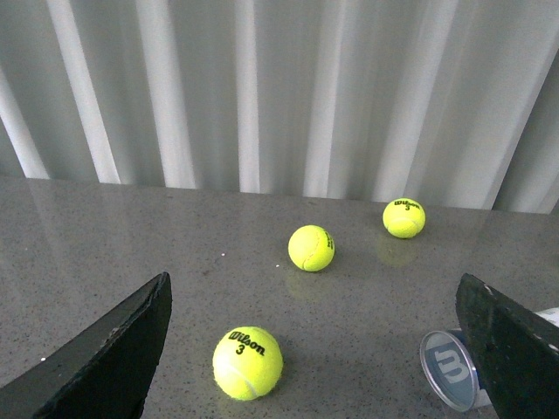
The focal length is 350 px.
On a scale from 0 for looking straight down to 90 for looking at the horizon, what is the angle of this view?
60°
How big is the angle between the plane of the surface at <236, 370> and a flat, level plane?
52°
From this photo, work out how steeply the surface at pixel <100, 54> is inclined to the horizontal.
86°
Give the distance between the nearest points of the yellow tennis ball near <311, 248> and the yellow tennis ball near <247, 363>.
15.7 centimetres
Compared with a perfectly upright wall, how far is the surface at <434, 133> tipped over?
1°
